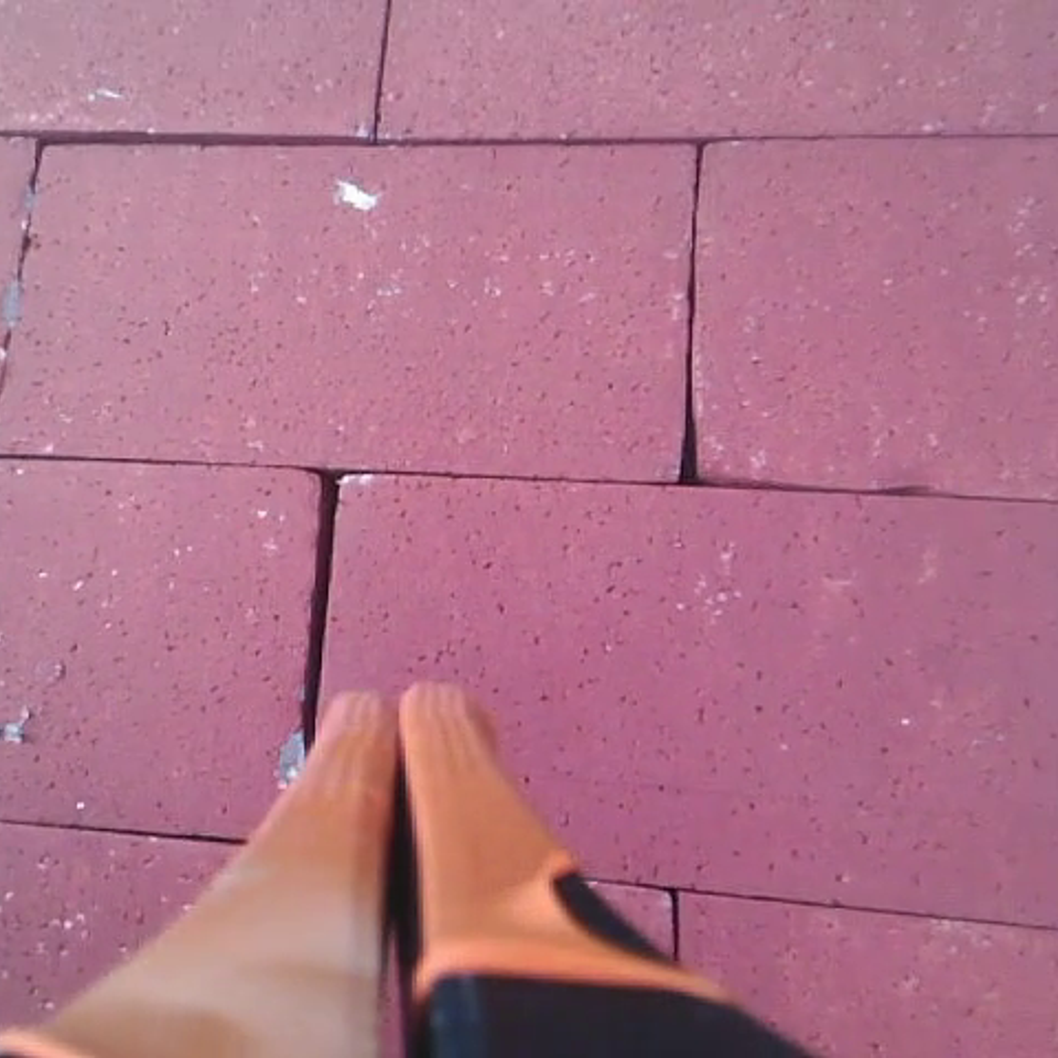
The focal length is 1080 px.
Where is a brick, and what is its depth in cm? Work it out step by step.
Pixel: (909, 309)
Endpoints: (905, 144), (905, 486)
Apparent size = 486 - 144 = 342 px
True size ≈ 11.3 cm
Distance = focal length × true size / apparent size = 1080 × 11.3 / 342 = 35.7 cm
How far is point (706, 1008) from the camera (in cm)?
6.4
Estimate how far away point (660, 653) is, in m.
0.34
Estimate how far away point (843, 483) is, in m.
0.34
